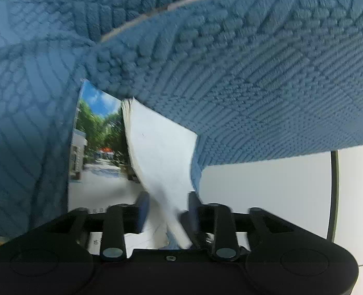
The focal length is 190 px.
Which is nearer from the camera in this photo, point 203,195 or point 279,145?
point 279,145

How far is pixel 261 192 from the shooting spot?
468 millimetres

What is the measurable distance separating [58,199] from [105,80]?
0.111 meters

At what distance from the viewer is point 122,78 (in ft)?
0.555

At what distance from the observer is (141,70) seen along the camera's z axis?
6.54 inches

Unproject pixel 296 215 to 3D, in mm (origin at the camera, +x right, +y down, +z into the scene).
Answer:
(300, 172, 413)

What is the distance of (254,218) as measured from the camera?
0.086 m

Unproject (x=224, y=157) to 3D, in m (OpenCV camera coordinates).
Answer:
(0.094, 0.020, 0.413)

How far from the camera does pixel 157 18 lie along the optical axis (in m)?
0.129

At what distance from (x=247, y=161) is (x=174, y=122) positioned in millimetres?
219

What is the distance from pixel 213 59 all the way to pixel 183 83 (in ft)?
0.151

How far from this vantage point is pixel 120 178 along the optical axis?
0.186 metres

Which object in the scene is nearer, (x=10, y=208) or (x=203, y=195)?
(x=10, y=208)

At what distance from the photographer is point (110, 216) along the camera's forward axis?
3.36 inches

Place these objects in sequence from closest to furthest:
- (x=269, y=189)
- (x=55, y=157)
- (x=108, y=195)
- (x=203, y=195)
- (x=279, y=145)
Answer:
(x=55, y=157), (x=108, y=195), (x=279, y=145), (x=269, y=189), (x=203, y=195)

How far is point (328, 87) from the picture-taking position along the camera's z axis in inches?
6.80

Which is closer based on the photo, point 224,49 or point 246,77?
point 224,49

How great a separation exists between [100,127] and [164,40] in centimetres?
9.3

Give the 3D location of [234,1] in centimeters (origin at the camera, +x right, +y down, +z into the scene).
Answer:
(4.1, -10.8, 10.9)

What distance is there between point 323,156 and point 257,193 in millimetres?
214

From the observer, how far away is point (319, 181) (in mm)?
407

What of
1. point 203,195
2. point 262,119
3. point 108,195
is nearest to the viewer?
point 108,195

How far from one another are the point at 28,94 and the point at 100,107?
0.071m
